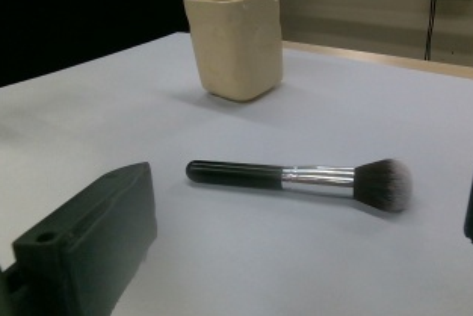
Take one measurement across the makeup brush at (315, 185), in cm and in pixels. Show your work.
Physical size: about 13.0 cm
Edges: (227, 185), (410, 185)
Size in the image = 410 - 227 = 183 px
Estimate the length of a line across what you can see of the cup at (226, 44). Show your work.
Physical size: about 9.5 cm
Edges: (193, 46), (279, 41)
Size in the image = sqrt((279 - 193)^2 + (46 - 41)^2) = 86 px
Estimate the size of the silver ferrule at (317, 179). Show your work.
Physical size: about 5.0 cm
Edges: (281, 177), (352, 182)
Size in the image = sqrt((352 - 281)^2 + (182 - 177)^2) = 71 px
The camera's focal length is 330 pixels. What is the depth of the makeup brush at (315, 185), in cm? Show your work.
Distance = focal length * physical size / size in the image = 330 * 13.0 / 183 = 23.4 cm
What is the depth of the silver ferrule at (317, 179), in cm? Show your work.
Distance = focal length * physical size / size in the image = 330 * 5.0 / 71 = 23.2 cm
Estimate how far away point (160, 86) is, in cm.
43.3
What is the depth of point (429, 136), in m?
0.289
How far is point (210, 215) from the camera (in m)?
0.228
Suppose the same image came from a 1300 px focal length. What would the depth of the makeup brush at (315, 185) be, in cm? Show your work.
Distance = focal length * physical size / size in the image = 1300 * 13.0 / 183 = 92.3 cm
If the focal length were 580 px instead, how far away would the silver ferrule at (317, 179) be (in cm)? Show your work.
Distance = focal length * physical size / size in the image = 580 * 5.0 / 71 = 40.8 cm
